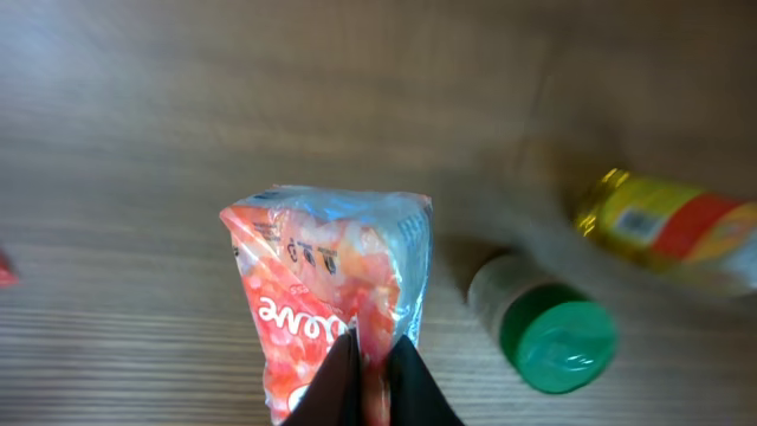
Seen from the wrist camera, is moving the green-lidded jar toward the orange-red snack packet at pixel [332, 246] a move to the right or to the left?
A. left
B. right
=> A. left
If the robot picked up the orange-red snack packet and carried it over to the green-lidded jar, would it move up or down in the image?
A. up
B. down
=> B. down
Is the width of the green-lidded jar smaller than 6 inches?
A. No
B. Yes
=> B. Yes
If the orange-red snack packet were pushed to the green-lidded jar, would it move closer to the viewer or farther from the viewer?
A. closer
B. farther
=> B. farther
